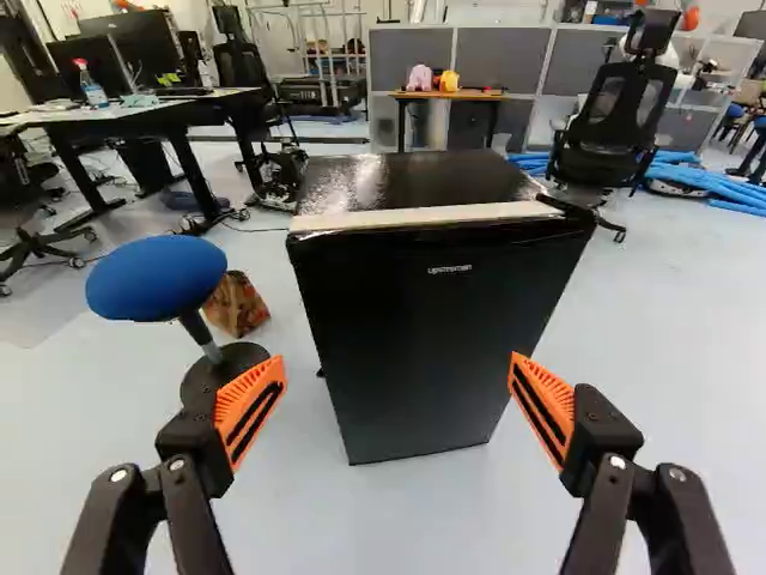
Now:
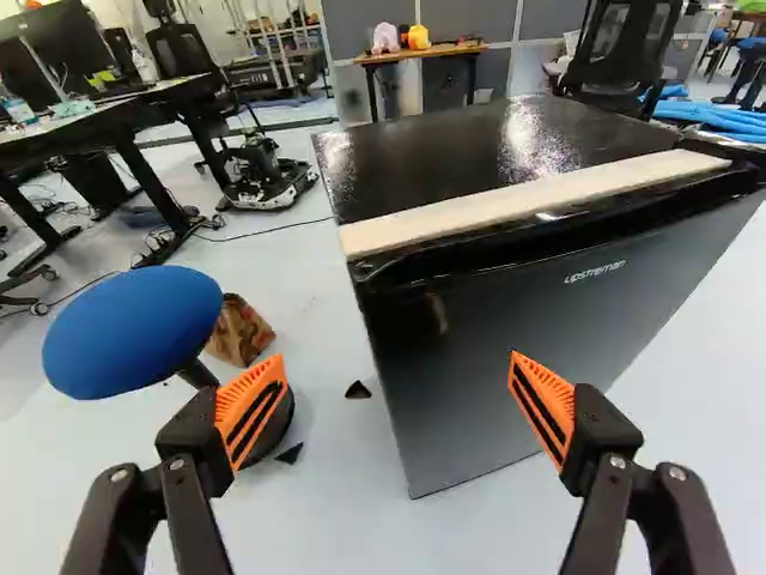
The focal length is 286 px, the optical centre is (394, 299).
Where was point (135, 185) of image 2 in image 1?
[180, 172]
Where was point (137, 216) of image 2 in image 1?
[175, 199]
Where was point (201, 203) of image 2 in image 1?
[233, 196]
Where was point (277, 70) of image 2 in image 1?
[325, 89]
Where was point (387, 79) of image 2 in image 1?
[417, 113]
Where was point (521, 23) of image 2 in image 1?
[545, 80]
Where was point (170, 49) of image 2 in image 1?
[231, 63]
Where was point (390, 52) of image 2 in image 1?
[422, 90]
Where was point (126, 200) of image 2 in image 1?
[169, 184]
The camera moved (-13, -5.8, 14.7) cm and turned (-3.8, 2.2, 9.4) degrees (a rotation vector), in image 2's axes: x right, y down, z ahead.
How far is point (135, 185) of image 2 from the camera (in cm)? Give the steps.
Match in image 1: (180, 172)
Lens distortion: small
Without the rotation = (180, 172) rotated by (3.8, -2.2, -9.4) degrees = (135, 185)
Shift in x = 135 − 135 = 0 px, too small to triangulate
Depth ≈ 271.3 cm
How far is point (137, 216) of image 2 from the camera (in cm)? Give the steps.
Match in image 1: (175, 199)
Lens distortion: small
Without the rotation = (175, 199) rotated by (3.8, -2.2, -9.4) degrees = (136, 214)
Shift in y = 214 − 216 = -2 px, too small to triangulate
Depth ≈ 215.4 cm
